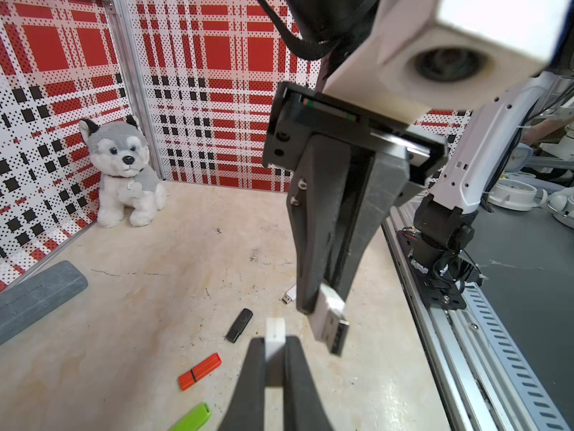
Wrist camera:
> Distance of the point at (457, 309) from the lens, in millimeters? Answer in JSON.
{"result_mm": 440}
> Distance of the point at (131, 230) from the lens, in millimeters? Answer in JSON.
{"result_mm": 550}
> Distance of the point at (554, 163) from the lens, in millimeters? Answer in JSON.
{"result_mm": 1025}
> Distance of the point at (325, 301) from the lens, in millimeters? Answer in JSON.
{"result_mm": 108}
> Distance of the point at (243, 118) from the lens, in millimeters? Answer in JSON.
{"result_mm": 712}
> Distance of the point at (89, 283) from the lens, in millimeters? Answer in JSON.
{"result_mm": 429}
